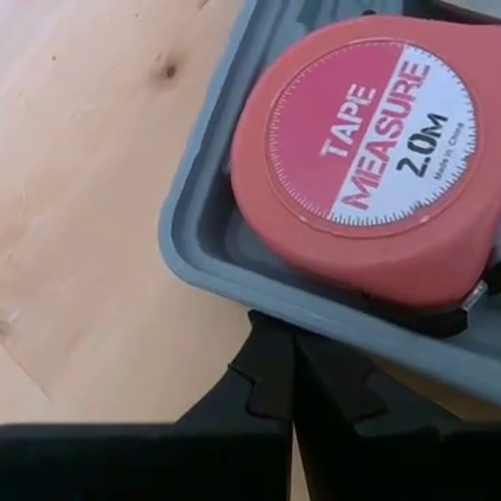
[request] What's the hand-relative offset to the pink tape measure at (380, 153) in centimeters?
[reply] 1.4cm to the right; 4.5cm up; 1.4cm back
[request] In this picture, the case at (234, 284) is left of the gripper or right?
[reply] Left
